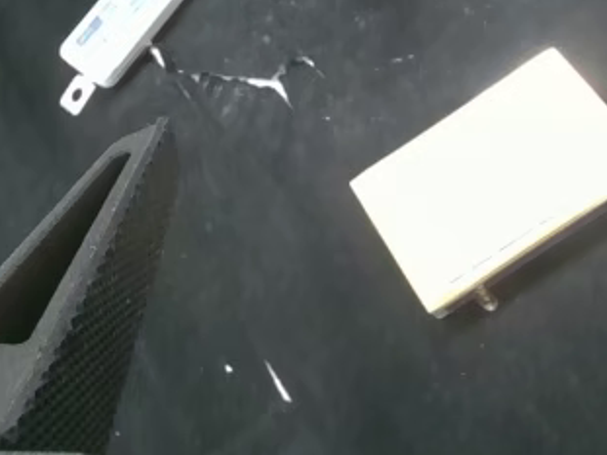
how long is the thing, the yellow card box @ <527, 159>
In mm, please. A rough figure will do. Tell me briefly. around 95 mm
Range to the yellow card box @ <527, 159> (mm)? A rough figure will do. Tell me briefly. About 236 mm.
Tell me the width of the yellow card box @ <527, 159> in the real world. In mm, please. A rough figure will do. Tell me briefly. Looks like 61 mm.
